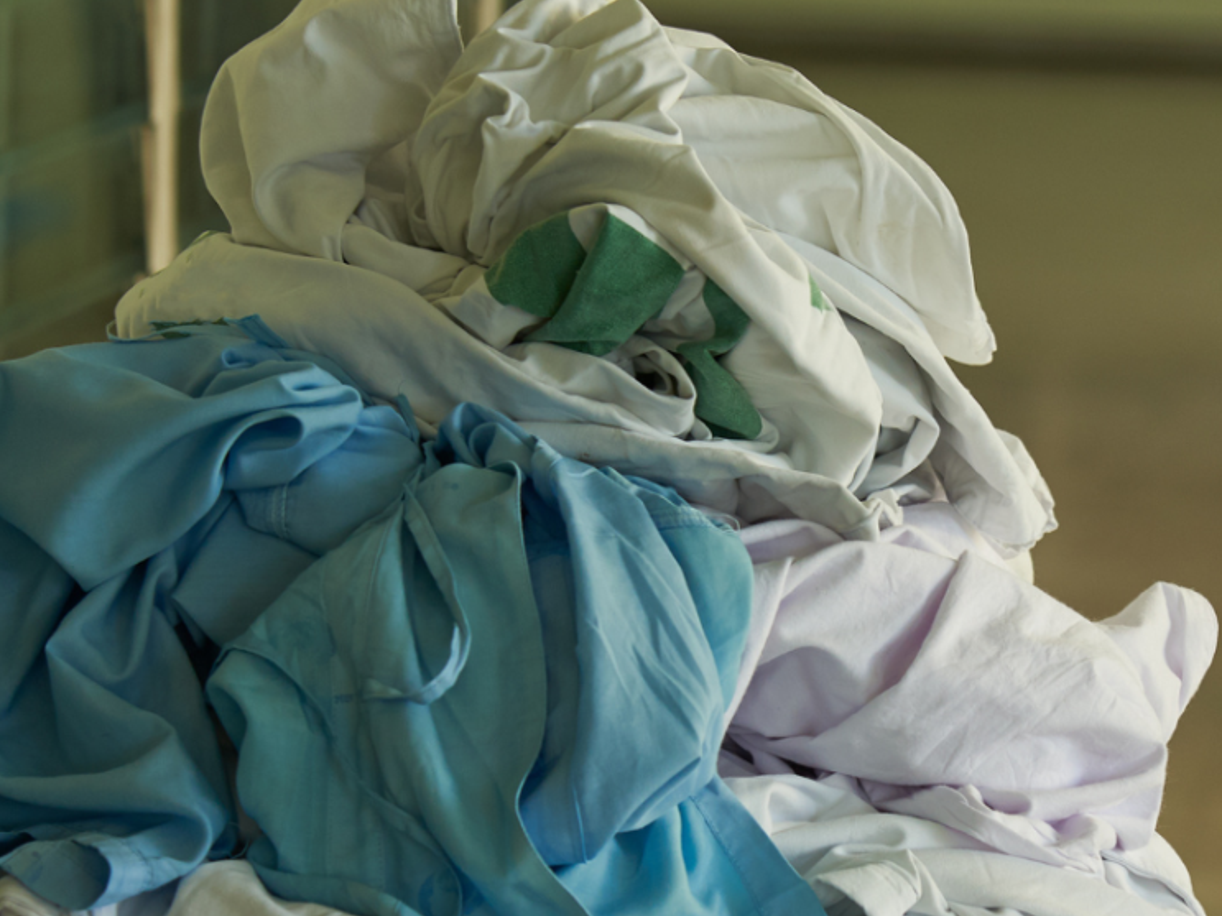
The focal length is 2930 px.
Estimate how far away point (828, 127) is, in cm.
176.5
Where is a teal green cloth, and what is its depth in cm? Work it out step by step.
Position in the image: (622, 308)
Opposite edges: (515, 240), (760, 416)
Size in the image = sqrt((760 - 515)**2 + (416 - 240)**2) = 302 px
Actual size ~ 17.1 cm
Distance from the camera = focal length * actual size / size in the image = 2930 * 17.1 / 302 = 165.9 cm
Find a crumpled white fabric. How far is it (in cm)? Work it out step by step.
Position in the image: (561, 142)
Opposite edges: (224, 68), (1045, 492)
Size in the image = sqrt((1045 - 224)**2 + (492 - 68)**2) = 924 px
Actual size ~ 55.1 cm
Distance from the camera = focal length * actual size / size in the image = 2930 * 55.1 / 924 = 174.7 cm
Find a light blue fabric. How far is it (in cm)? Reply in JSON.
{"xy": [369, 734], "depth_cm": 153.5}
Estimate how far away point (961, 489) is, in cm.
181.8
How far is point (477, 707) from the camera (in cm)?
153.5
